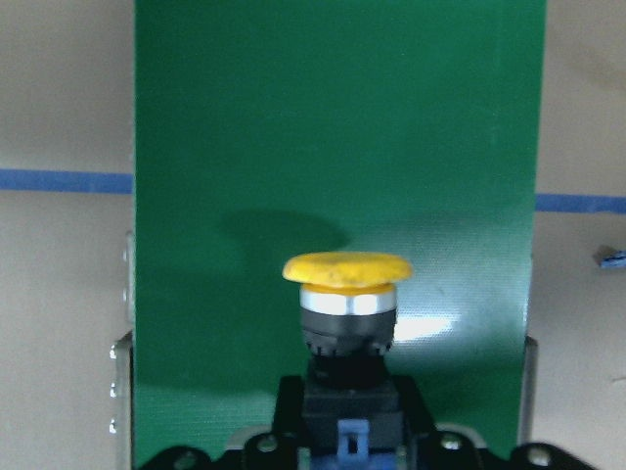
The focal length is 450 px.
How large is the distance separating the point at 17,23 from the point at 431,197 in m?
0.21

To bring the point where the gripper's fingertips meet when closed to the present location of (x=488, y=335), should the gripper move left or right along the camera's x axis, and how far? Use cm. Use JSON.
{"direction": "right", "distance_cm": 5.5}

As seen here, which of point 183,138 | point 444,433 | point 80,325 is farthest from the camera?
point 80,325

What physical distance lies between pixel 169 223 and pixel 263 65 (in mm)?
65

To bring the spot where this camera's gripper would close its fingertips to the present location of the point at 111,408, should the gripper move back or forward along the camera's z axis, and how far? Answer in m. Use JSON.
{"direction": "forward", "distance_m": 0.073}

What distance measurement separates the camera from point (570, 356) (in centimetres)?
26.3

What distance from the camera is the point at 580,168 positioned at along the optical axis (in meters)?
0.25

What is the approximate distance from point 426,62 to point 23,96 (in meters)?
0.19

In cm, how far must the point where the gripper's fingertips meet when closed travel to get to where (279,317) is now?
3.8

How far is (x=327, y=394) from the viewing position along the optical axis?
0.414ft

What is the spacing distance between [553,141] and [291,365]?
19.2cm

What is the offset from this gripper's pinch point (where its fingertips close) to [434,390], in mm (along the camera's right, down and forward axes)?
(34, 2, 15)

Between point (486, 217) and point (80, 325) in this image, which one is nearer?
point (486, 217)

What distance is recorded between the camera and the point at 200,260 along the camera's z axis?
16.1cm

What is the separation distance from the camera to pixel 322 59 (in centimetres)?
16.1

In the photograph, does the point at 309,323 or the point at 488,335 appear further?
the point at 488,335

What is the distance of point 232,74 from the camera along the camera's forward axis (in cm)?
15.8

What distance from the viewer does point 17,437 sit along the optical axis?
0.751ft

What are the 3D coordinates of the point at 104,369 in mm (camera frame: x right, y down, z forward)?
(-109, 69, 232)

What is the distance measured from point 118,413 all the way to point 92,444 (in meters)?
0.10

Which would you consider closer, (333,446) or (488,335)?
(333,446)

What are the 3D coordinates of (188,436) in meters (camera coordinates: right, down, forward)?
(-0.047, 0.074, 0.166)

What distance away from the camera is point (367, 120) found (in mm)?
164

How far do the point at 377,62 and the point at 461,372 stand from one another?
121 millimetres

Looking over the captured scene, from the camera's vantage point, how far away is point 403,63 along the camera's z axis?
16.4 centimetres

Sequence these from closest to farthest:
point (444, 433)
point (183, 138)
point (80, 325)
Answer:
point (444, 433) < point (183, 138) < point (80, 325)

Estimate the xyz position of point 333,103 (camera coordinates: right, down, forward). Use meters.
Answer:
(0.006, -0.047, 0.162)
